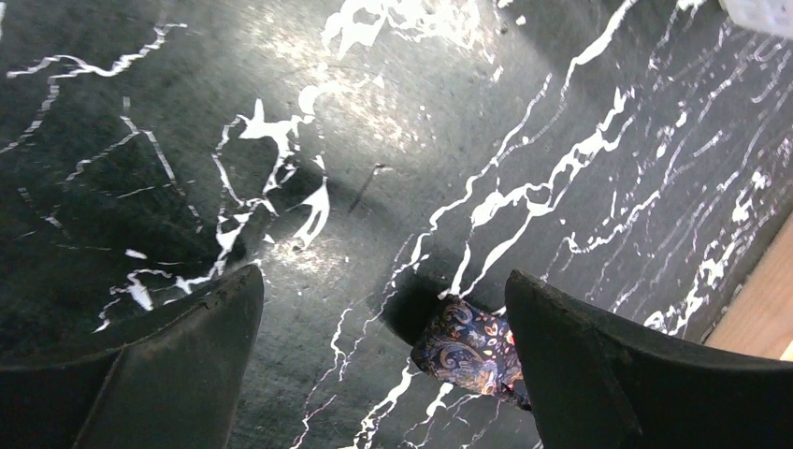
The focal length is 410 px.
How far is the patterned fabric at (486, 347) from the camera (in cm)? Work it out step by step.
True size ~ 3.6 cm
Opposite edges: (467, 388), (500, 318)
Apparent size = sqrt((500 - 467)**2 + (388 - 318)**2) = 77 px
Depth = focal length * true size / apparent size = 410 * 3.6 / 77 = 19.2 cm
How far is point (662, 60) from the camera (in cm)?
21.8
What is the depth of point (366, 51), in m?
0.150
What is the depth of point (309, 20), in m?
0.138
